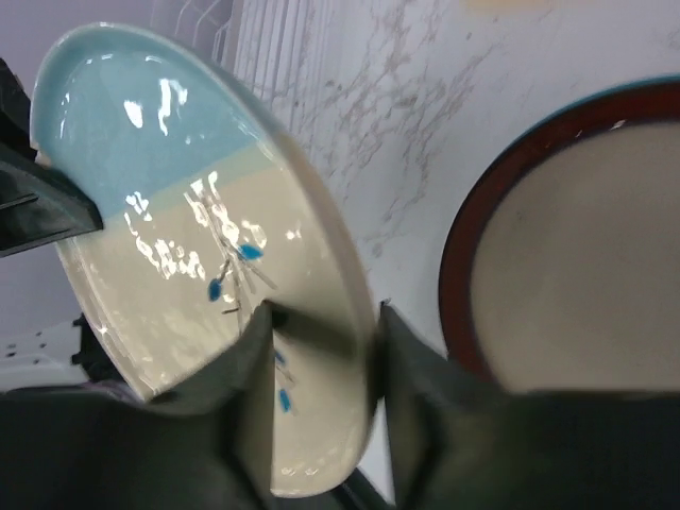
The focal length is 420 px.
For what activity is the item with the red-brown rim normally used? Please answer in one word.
Eating
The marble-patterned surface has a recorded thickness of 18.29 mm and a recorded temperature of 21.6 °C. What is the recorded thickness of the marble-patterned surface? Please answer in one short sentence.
The recorded thickness of the marble-patterned surface is 18.29 mm.
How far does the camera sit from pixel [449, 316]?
26.6cm
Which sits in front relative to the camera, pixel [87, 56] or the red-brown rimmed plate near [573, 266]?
pixel [87, 56]
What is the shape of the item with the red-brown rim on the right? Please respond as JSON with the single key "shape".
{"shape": "round"}
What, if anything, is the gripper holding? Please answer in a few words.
A blue and cream plate
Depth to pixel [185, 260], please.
17.0cm
